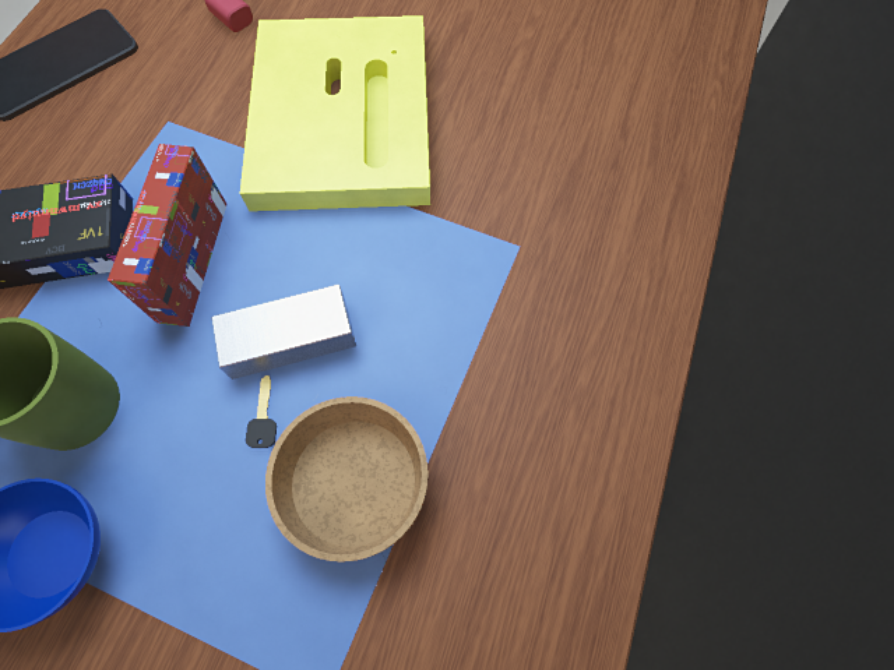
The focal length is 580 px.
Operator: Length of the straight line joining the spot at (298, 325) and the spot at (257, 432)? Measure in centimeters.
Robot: 8.4
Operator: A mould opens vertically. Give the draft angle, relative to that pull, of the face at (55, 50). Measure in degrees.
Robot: 90
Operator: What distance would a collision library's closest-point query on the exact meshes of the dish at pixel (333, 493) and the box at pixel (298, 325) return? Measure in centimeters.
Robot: 4.9
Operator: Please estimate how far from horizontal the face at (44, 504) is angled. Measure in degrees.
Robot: 48
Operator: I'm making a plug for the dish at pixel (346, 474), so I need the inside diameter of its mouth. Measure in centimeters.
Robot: 10.0
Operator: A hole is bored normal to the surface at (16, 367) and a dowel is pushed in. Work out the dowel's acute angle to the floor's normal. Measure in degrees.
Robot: 88
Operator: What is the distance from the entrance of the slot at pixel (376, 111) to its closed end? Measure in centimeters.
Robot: 2.0
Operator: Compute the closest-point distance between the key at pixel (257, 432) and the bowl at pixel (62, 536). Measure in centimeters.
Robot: 10.3
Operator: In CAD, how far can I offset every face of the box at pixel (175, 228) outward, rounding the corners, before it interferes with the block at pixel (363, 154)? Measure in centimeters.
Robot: 2.0
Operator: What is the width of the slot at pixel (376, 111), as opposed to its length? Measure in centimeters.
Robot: 2.1
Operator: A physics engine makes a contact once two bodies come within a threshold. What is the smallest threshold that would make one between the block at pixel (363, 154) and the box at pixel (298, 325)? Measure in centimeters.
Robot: 9.0
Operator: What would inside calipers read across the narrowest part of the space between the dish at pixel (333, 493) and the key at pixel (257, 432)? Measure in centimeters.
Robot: 1.9
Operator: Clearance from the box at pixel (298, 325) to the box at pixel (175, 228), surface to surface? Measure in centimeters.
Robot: 2.9
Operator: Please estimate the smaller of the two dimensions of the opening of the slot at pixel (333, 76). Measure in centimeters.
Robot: 1.4
